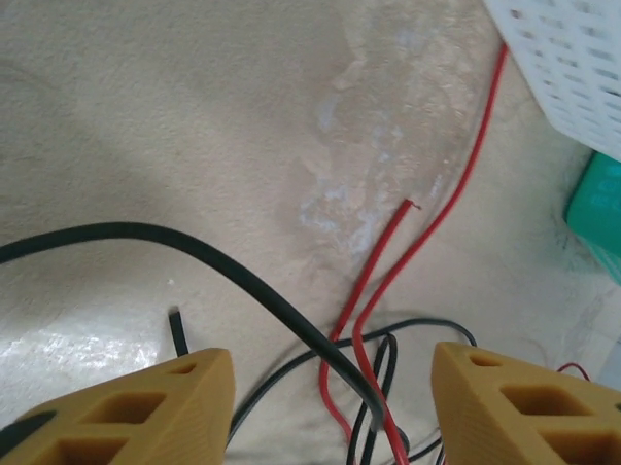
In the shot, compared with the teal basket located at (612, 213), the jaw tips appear lower.
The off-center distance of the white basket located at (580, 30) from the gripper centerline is 7.4 centimeters right.
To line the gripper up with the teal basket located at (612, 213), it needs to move 17.5 centimeters right.
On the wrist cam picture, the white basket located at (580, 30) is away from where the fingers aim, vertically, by 7.0 centimeters up.
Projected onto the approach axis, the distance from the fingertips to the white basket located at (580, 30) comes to 6.1 centimeters.
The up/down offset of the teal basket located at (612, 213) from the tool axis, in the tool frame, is 3.5 centimeters down.
